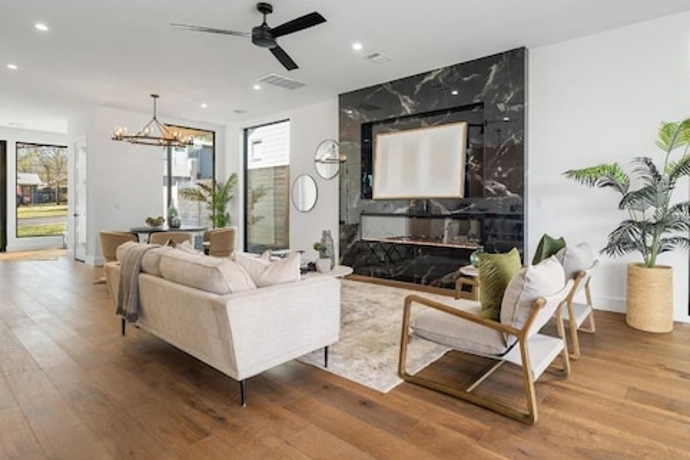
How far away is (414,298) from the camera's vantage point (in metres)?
2.53

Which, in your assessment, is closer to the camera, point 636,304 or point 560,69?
point 636,304

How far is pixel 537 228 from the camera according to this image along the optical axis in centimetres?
452

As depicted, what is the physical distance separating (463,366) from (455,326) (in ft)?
2.22

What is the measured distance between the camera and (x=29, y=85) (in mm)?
6368

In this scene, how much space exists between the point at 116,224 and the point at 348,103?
16.6 feet

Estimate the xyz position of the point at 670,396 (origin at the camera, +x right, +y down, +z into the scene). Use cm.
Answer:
(202, 102, 232)

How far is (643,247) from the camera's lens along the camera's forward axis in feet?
11.5

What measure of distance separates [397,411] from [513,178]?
329 cm

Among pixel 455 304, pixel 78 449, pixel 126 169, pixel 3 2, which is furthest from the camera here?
pixel 126 169

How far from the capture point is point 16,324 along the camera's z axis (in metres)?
4.16

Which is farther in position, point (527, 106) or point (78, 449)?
point (527, 106)

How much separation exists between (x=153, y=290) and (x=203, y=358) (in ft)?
2.44

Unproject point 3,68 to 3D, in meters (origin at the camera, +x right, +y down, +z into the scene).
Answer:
(-4.52, -2.19, 5.58)

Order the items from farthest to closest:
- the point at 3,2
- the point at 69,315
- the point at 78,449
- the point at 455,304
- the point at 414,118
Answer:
the point at 414,118, the point at 69,315, the point at 3,2, the point at 455,304, the point at 78,449

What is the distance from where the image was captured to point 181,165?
8880mm

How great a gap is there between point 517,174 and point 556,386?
271 centimetres

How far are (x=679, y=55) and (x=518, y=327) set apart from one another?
3.55m

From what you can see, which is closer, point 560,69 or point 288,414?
point 288,414

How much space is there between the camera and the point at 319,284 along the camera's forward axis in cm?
279

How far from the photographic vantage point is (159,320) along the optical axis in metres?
3.06

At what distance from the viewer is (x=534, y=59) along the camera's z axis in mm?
4427

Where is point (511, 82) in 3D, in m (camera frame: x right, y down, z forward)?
(2.04, -1.80, 4.50)
